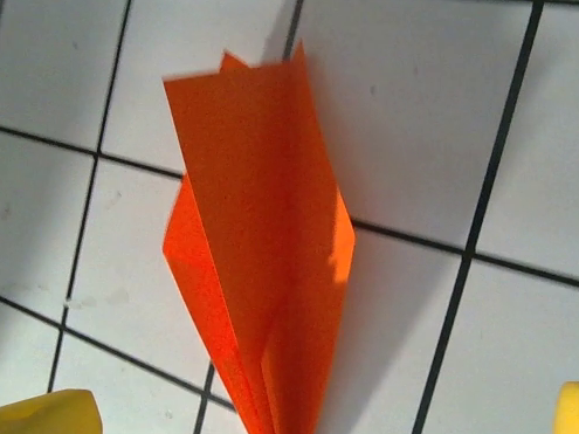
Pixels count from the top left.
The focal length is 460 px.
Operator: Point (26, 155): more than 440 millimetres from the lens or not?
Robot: Nope.
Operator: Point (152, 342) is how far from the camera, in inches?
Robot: Approximately 9.4 inches.
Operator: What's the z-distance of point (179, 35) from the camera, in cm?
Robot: Approximately 24.0 centimetres.
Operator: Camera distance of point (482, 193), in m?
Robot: Approximately 0.178 metres.
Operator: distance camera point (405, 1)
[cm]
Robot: Approximately 19.4 centimetres.
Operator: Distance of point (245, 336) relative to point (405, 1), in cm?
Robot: Approximately 15.2 centimetres.
